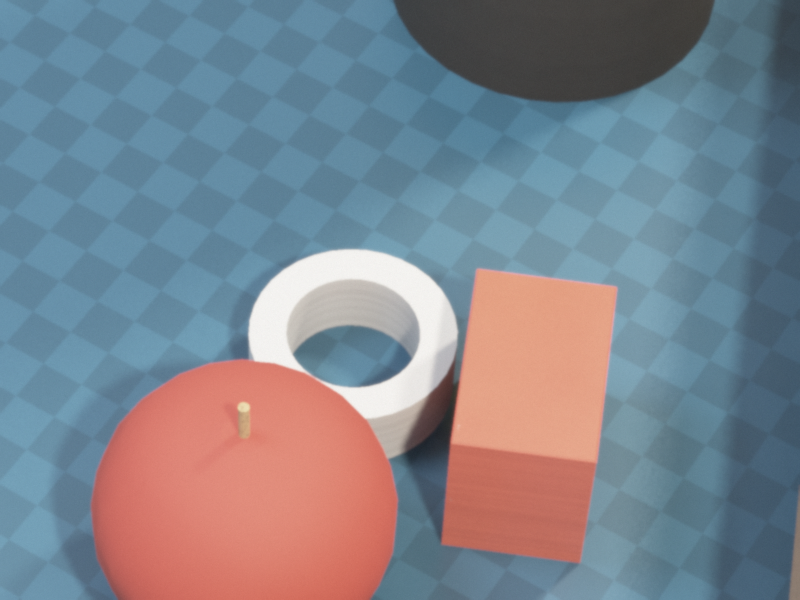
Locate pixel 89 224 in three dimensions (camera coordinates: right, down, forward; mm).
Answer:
(-78, -19, 764)

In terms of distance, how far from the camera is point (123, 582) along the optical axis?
2.169ft

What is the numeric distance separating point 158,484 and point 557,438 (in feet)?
0.300

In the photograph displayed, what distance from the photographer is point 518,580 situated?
27.84 inches

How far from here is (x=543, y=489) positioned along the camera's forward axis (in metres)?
0.687

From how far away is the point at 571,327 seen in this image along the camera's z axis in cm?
69.7

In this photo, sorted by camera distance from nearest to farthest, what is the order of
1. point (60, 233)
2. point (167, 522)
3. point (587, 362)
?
point (167, 522) → point (587, 362) → point (60, 233)

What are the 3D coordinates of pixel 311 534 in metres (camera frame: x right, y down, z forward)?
(-0.019, 0.050, 0.649)

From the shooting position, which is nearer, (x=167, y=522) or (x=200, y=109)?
(x=167, y=522)

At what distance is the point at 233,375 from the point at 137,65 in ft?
0.503

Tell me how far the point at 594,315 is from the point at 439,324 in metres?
0.044

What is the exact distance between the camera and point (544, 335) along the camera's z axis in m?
0.696

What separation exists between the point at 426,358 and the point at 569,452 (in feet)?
0.187

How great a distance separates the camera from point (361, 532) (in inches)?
25.90

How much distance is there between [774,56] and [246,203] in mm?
148

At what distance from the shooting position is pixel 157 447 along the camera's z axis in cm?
65.6

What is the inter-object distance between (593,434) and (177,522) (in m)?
0.097

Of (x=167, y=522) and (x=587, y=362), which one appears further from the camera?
(x=587, y=362)

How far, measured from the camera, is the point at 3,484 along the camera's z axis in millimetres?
718

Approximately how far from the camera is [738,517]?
720mm

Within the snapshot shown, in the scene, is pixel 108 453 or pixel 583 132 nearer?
pixel 108 453

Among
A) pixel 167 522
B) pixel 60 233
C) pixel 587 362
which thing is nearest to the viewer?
pixel 167 522

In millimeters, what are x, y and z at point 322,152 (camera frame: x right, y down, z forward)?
(-20, -38, 781)
